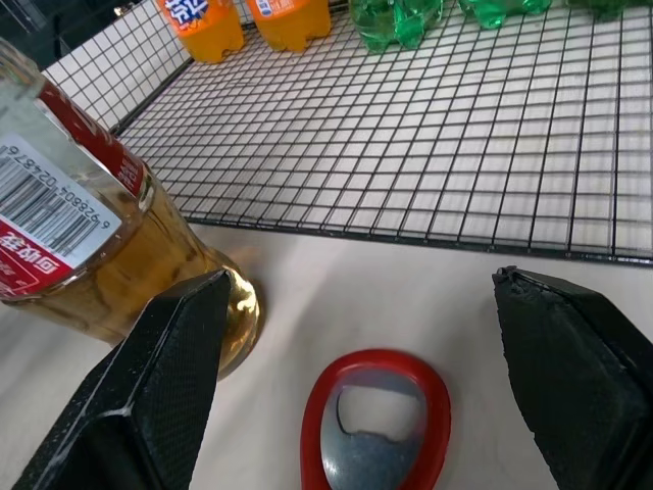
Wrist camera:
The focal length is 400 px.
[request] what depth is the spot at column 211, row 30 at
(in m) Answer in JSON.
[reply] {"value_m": 0.366}
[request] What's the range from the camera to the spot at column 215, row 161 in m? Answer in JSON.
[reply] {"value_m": 0.265}
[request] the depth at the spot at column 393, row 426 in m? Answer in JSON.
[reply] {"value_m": 0.114}
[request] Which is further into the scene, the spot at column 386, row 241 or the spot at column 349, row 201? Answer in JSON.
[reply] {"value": "spot at column 349, row 201"}
